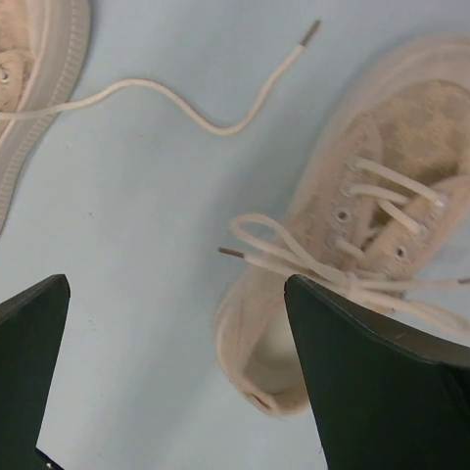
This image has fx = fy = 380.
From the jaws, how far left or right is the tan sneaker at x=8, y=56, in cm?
I'd say 11.2 centimetres to the left.
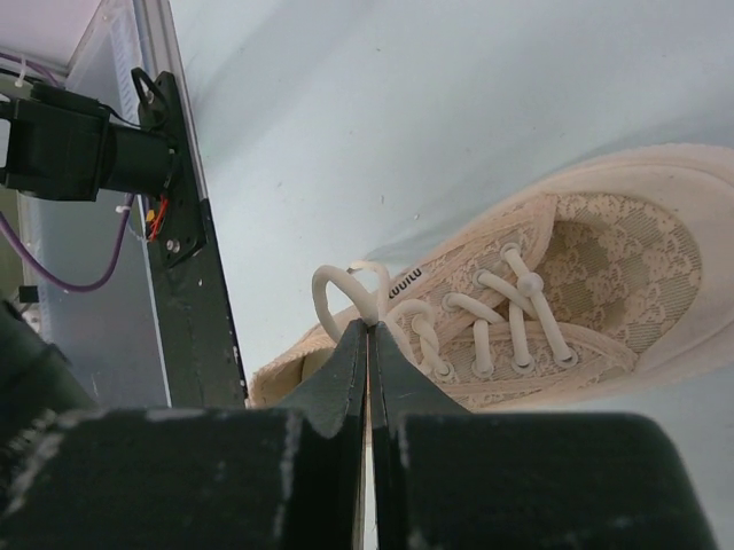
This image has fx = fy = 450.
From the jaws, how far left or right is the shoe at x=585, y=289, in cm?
I'd say 8.7 centimetres to the right.
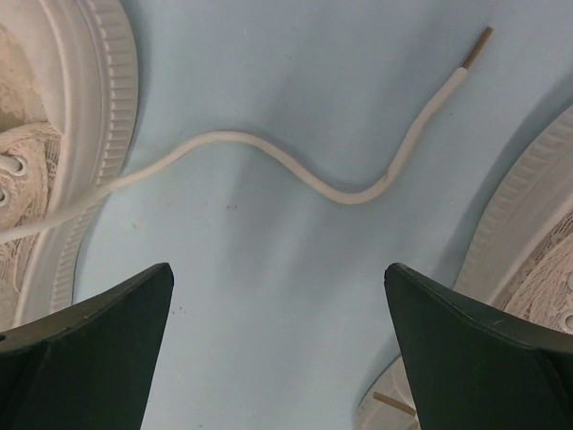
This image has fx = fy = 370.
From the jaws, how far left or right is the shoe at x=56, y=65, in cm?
I'd say 8.8 centimetres to the left.
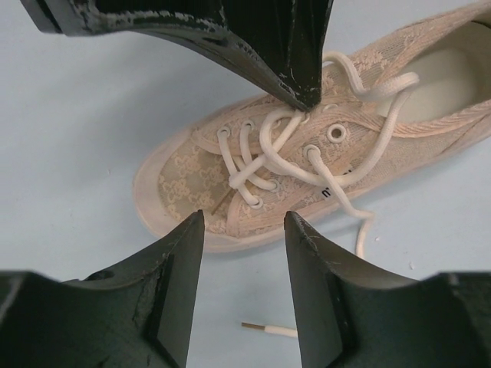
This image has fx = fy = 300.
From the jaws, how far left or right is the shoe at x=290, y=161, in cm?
I'd say 2.5 centimetres to the right.
